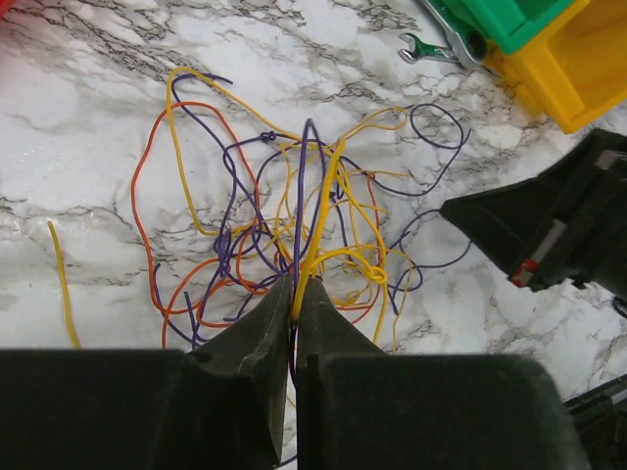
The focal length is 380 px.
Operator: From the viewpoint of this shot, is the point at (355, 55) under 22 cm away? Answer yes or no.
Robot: No
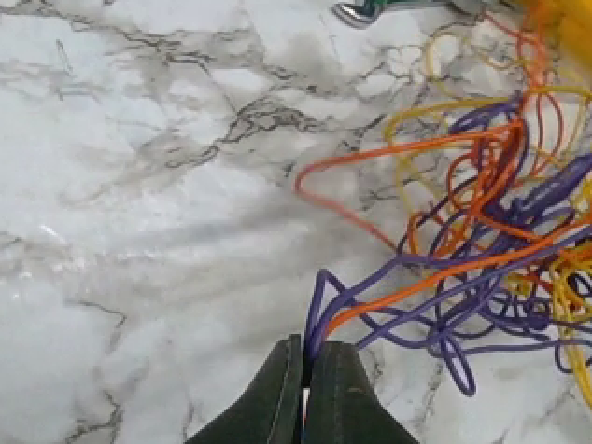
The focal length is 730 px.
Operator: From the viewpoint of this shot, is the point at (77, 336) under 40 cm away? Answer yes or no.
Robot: Yes
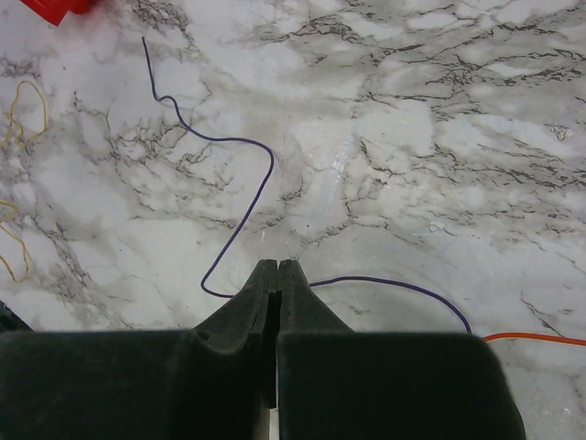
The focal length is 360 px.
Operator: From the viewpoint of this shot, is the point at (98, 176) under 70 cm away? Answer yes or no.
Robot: Yes
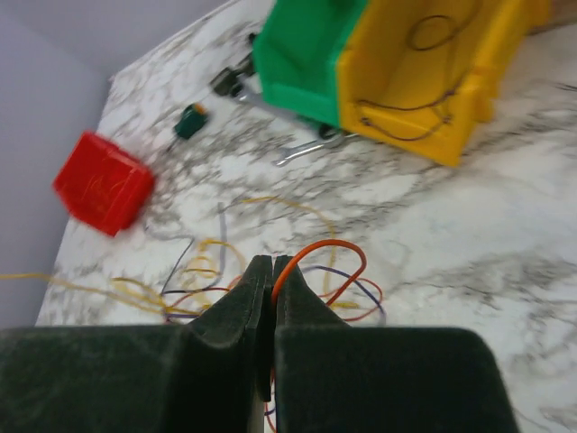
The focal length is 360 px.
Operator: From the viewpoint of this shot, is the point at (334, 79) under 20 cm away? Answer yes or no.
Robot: No
